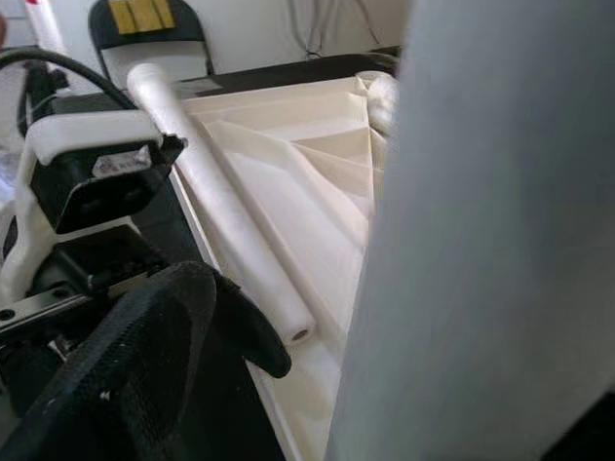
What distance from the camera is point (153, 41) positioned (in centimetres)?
85.8

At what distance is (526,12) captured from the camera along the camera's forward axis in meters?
0.040

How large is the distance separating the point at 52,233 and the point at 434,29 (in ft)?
0.480

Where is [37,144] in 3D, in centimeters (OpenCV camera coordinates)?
(-7.7, -2.5, 11.3)

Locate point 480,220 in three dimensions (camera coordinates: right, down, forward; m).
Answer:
(0.021, -0.001, 0.048)

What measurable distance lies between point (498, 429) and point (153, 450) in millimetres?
51

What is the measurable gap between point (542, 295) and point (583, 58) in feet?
0.090

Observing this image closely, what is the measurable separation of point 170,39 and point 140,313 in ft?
3.120

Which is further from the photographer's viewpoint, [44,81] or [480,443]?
[44,81]

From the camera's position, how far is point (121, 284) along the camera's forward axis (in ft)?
0.488

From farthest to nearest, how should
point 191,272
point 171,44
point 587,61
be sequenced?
point 171,44 → point 191,272 → point 587,61

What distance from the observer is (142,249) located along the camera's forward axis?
0.161m

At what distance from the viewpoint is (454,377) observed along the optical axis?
5.5cm

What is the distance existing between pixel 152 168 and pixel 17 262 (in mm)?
68

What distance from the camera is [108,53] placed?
0.836 meters

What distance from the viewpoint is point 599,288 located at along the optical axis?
0.157 ft

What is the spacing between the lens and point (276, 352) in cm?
16.4

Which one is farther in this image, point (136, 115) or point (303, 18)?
point (303, 18)

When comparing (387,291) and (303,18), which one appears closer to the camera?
(387,291)

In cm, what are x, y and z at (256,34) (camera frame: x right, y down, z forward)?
(-12.2, -47.1, 94.7)

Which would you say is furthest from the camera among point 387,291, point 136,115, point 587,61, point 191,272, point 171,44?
point 171,44

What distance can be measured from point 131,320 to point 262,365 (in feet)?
0.359

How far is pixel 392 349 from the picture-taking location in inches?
2.38
